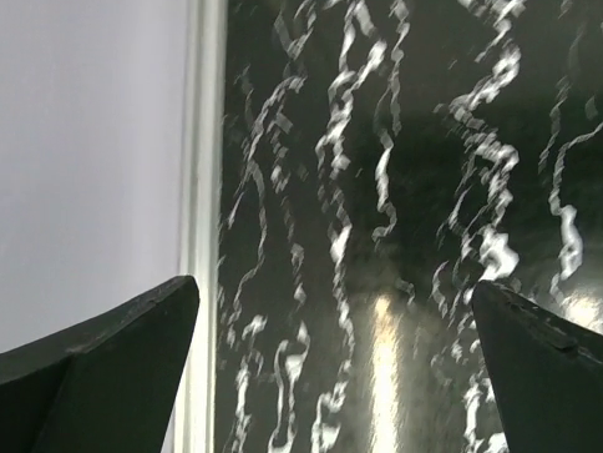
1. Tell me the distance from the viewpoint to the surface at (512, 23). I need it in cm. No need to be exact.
Roughly 37cm.
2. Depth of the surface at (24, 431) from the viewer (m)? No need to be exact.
Roughly 0.07m.
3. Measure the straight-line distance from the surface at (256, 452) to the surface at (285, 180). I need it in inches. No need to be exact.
Roughly 9in.
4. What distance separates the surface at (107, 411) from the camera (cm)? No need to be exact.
Roughly 10cm.
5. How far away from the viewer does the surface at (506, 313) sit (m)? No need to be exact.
Roughly 0.12m.
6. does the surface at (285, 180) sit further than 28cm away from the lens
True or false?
True.
